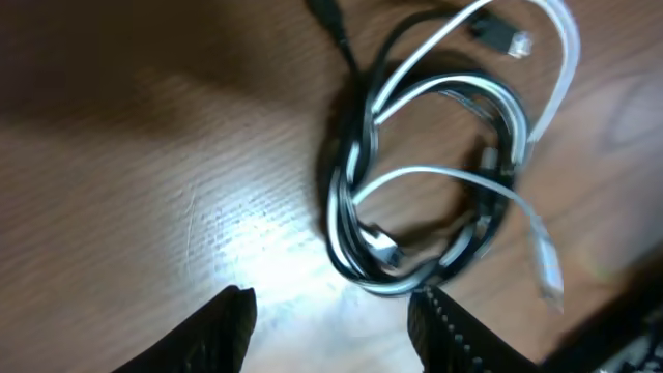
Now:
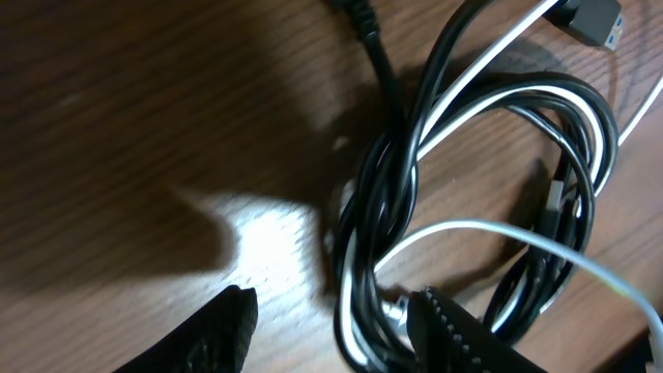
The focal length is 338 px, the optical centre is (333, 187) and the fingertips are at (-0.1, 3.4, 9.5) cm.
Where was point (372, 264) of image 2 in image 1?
[351, 195]
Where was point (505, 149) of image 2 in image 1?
[449, 126]
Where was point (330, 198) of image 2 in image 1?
[323, 152]
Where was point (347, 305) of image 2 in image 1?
[333, 220]
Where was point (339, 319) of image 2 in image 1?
[328, 234]
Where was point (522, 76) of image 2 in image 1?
[449, 72]
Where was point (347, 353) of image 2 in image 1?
[335, 259]
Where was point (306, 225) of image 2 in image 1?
[307, 169]
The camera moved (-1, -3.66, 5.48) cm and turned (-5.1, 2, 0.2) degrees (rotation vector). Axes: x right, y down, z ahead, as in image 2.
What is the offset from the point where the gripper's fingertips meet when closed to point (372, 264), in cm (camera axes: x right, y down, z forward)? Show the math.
In image 1: (351, 195)
Lens distortion: small
With the camera's turn undone = (351, 195) rotated by (5.1, -2, -0.2) degrees = (339, 165)
Parallax in y = 165 - 264 = -99 px
Pixels from centre = 165 - 187 = -22 px
Depth = (focal length * move down - pixels from centre * move ahead) / parallax = (338 * (-3.66) - (-22) * 5.48) / (-99) = (-1237.08 - (-120.56)) / (-99) = -1116.52 / (-99) = 11.3 cm
Right of the camera = (x - centre x) * depth / focal length = (372 - 333) * 11.3 / 338 = 1.3 cm
Down from the camera = (y - centre y) * depth / focal length = (264 - 187) * 11.3 / 338 = 2.6 cm
Offset = (right, down, depth) - fingertips = (1.3, 2.6, 11.3) - (-0.1, 3.4, 9.5) = (1.4, -0.8, 1.8) cm
Would the fingertips close on that exact spot? no
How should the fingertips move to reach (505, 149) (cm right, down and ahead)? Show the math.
In image 1: (449, 126)
Lens distortion: small
With the camera's turn undone = (449, 126) rotated by (5.1, -2, -0.2) degrees = (438, 95)
Parallax in x = 438 - 505 = -67 px
Pixels from centre = 438 - 333 = 105 px
Depth = (focal length * move right - pixels from centre * move ahead) / parallax = (338 * (-1) - 105 * 5.48) / (-67) = (-338 - 575.4) / (-67) = -913.4 / (-67) = 13.6 cm
Right of the camera = (x - centre x) * depth / focal length = (505 - 333) * 13.6 / 338 = 6.9 cm
Down from the camera = (y - centre y) * depth / focal length = (149 - 187) * 13.6 / 338 = -1.5 cm
Offset = (right, down, depth) - fingertips = (6.9, -1.5, 13.6) - (-0.1, 3.4, 9.5) = (7.0, -4.9, 4.1) cm
Would the fingertips close on that exact spot? no
